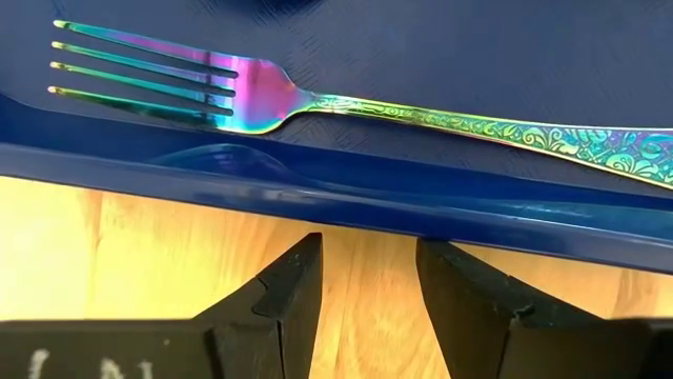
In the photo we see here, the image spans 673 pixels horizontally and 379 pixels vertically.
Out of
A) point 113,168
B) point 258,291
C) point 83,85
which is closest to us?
point 258,291

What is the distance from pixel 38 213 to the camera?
0.401ft

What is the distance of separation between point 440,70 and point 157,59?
0.096 m

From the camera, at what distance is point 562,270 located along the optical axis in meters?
0.120

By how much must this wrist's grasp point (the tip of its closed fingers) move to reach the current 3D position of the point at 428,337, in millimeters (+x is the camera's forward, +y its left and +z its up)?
(13, -22, -33)

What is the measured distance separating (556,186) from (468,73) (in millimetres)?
48

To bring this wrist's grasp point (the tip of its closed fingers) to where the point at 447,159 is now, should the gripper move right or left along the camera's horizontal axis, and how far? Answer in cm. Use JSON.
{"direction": "right", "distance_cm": 2.7}

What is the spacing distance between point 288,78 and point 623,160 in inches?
4.46

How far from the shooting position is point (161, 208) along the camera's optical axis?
12.1 cm

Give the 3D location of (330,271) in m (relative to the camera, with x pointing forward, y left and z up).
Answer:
(0.121, 0.003, -0.028)

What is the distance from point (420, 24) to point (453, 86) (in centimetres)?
2.3

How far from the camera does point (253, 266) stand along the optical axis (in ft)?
0.400

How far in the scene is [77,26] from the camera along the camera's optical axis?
114 mm

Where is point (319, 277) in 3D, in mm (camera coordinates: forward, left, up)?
(92, 5, -23)

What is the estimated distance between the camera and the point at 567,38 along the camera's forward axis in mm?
110

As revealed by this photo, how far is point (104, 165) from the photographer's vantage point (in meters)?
0.095

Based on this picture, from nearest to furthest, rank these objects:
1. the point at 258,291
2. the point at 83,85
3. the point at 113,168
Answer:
1. the point at 258,291
2. the point at 113,168
3. the point at 83,85

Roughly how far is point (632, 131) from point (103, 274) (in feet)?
0.618

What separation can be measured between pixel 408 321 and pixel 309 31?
10.6 cm

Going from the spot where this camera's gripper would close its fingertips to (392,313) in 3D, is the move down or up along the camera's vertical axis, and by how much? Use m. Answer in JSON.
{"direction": "down", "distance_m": 0.024}

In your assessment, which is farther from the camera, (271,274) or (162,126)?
(162,126)

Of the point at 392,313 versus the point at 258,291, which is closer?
the point at 258,291

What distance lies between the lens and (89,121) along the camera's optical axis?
11.6cm

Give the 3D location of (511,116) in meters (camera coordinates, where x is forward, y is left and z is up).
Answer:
(0.113, -0.057, 0.026)

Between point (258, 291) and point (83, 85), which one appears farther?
point (83, 85)

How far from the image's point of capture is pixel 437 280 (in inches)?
3.48

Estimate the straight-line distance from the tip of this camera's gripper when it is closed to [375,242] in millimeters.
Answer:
11
